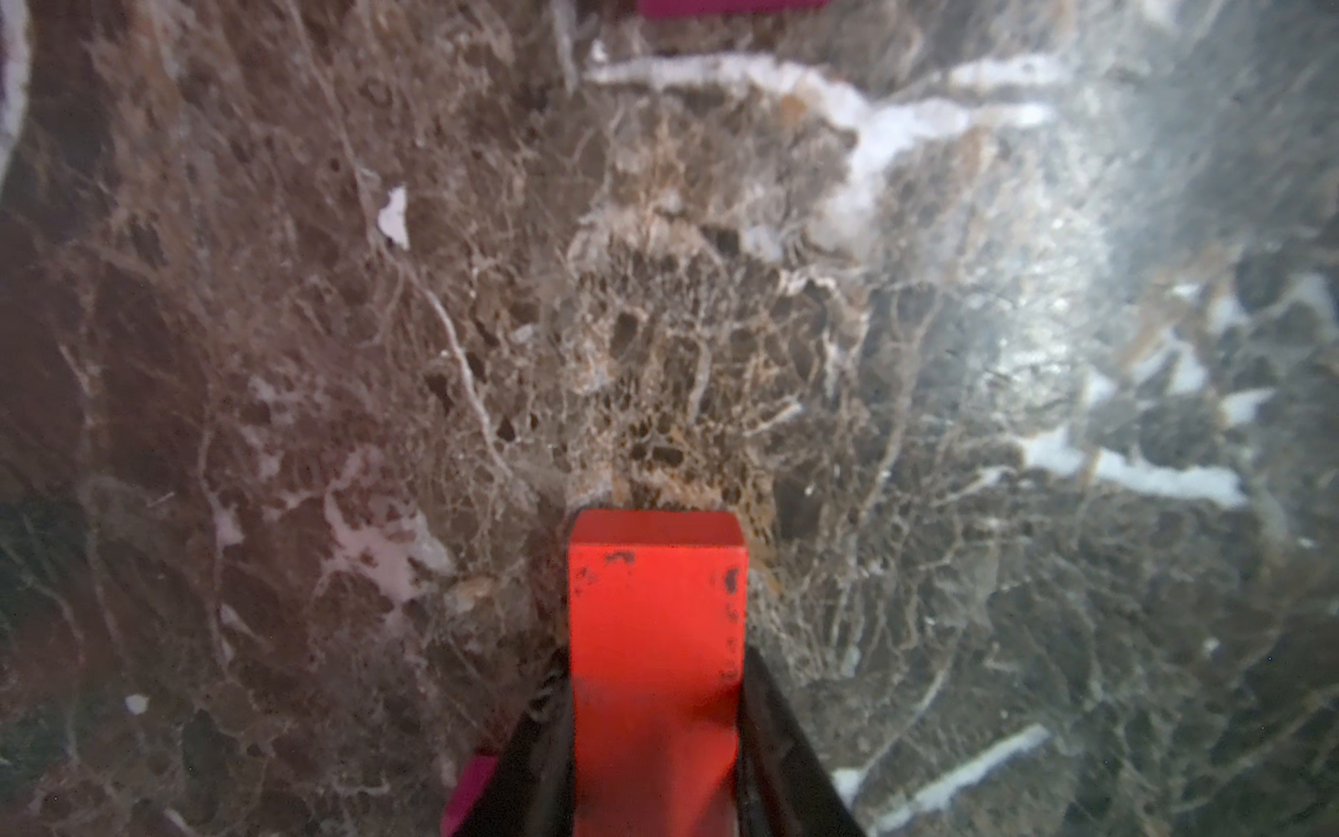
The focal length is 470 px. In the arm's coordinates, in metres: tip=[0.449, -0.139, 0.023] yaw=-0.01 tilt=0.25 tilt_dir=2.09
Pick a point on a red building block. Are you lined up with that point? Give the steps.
Red building block: at (655, 639)
Where the gripper would land: (658, 671)
Error right in the image ≈ 0.001 m
Error up in the image ≈ 0.018 m
Image right, in the arm's axes = (cos(yaw), sin(yaw)) = (cos(-0.01), sin(-0.01)) = (1.000, -0.010)
Image up, in the arm's axes = (-sin(yaw), cos(yaw)) = (0.010, 1.000)
Move = error right × image right + error up × image up = 0.001 × (1.000, -0.010) + 0.018 × (0.010, 1.000) = (0.001, 0.018) m
Goal = tip + move = (0.449, -0.139) + (0.001, 0.018) = (0.450, -0.121) m
Length of the move = √(0.001² + 0.018²) = 0.018 m
Lined up (within 0.02 m)? 0.018 < 0.02, so yes
